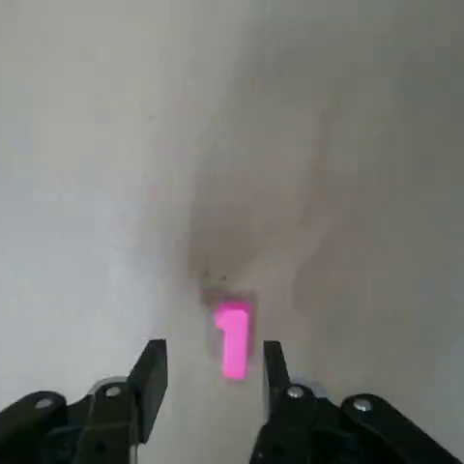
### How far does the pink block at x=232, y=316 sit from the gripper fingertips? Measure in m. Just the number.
0.024

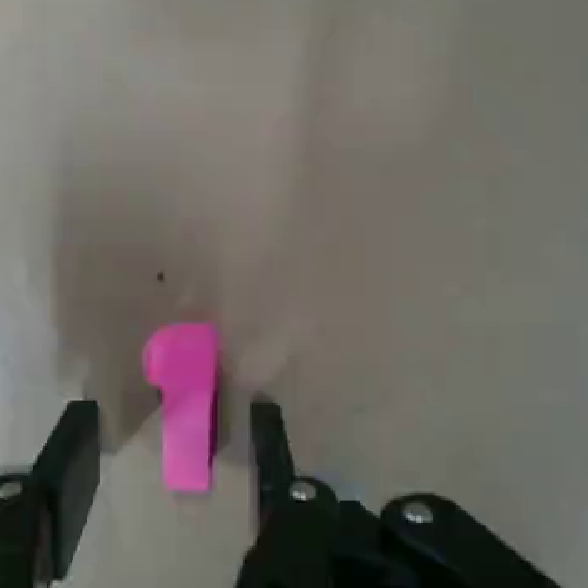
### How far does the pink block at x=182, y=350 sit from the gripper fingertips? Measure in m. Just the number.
0.026

